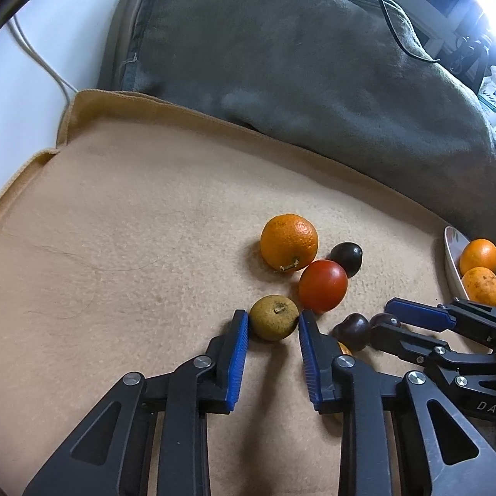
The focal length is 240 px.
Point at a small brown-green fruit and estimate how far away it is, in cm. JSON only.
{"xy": [274, 317], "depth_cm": 11.5}
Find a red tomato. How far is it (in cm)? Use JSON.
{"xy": [323, 285], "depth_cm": 13.4}
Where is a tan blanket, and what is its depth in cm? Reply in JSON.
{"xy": [125, 251], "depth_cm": 11.6}
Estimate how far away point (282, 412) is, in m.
0.10
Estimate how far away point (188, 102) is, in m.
0.19
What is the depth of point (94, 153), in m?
0.14
